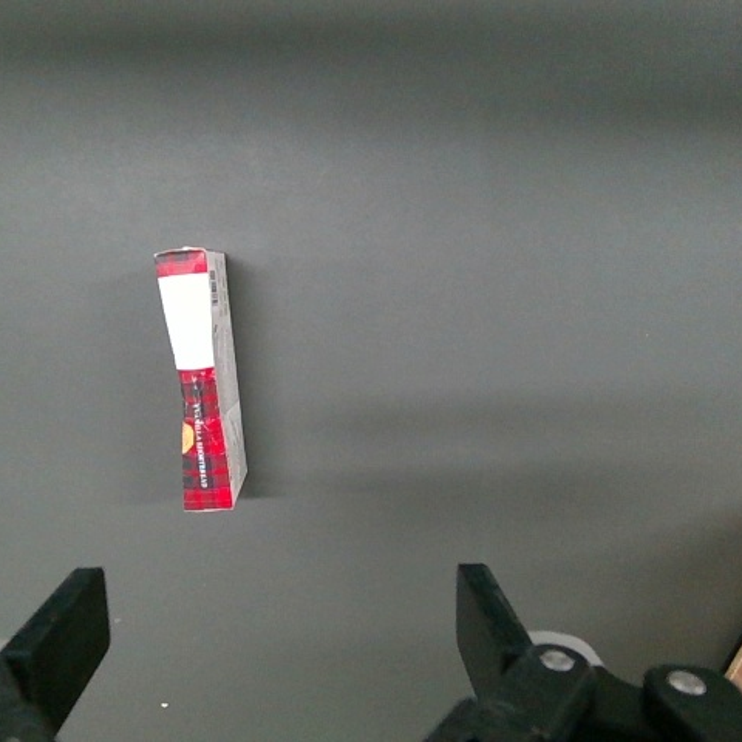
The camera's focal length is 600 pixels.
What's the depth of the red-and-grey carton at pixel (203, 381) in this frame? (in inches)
18.5 inches

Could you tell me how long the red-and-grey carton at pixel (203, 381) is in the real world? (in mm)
210 millimetres

